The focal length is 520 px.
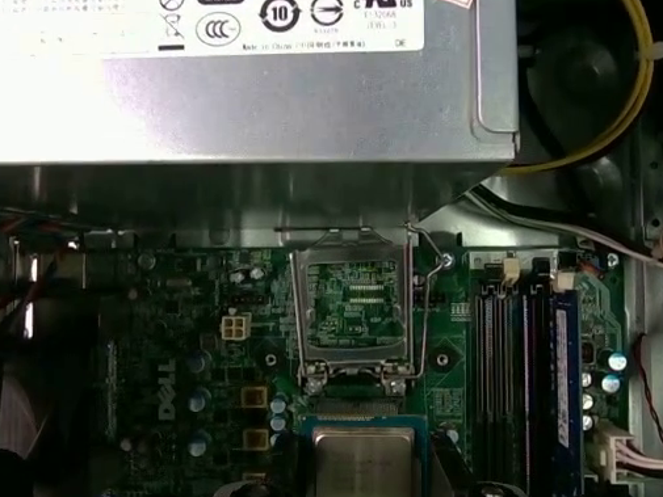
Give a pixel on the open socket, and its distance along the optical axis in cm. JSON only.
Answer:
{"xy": [356, 308], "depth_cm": 23.0}

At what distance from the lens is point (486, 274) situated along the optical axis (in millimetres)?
227

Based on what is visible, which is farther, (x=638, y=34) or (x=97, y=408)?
(x=97, y=408)

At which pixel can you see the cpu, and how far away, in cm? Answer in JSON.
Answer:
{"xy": [363, 477], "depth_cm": 15.1}

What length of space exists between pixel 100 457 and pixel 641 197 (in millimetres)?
263

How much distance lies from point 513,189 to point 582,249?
0.04 metres

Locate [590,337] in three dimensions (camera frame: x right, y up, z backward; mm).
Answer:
(113, -39, -225)

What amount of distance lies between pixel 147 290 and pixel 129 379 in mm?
41

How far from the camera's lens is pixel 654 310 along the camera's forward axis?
231mm

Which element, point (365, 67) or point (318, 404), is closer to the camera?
point (365, 67)

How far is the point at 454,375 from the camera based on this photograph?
0.23 m

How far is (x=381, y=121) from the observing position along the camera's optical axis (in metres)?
0.09

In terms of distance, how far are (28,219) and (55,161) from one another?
8.6 cm

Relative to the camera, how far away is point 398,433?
0.501ft

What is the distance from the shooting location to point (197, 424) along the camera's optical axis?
23.0 cm

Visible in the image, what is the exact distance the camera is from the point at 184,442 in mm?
229

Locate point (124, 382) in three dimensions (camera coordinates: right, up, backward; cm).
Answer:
(-9.3, -6.0, -23.1)

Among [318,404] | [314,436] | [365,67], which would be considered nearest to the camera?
[365,67]

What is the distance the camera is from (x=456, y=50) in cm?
8.9
